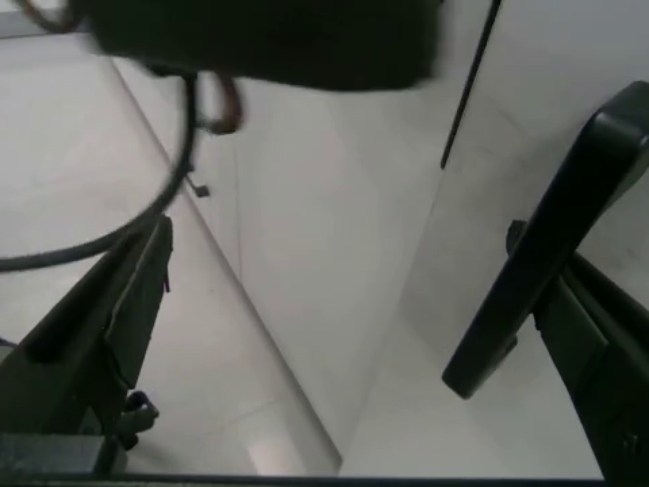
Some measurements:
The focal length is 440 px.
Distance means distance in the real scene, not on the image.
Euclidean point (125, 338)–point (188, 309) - 843 mm
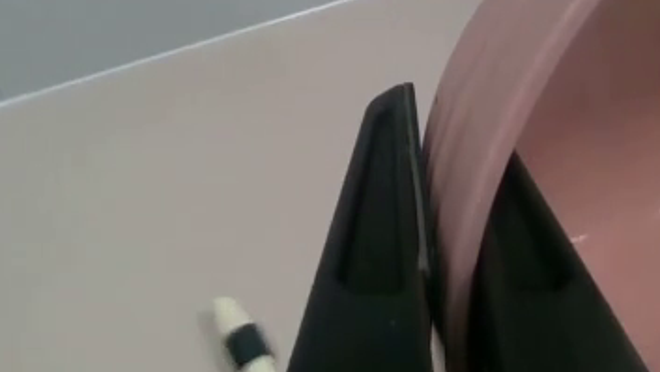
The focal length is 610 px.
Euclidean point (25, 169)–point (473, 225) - 516 mm
